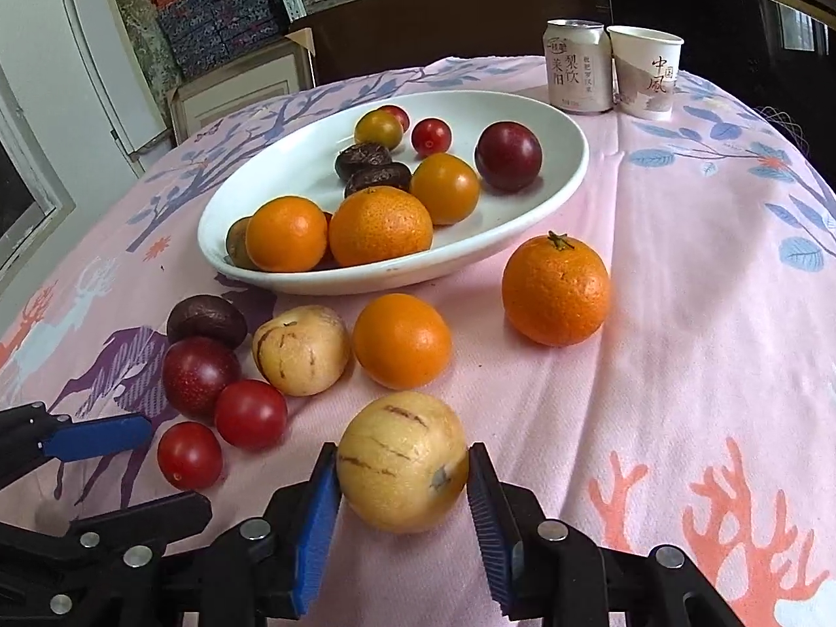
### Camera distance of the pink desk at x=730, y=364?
12.5 centimeters

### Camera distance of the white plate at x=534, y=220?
15.8 centimeters

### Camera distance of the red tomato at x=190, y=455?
13.8 centimeters

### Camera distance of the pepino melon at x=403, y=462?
9.8 centimeters

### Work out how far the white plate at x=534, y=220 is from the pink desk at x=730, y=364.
10.4 centimeters

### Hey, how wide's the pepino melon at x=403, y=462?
3.6 centimeters

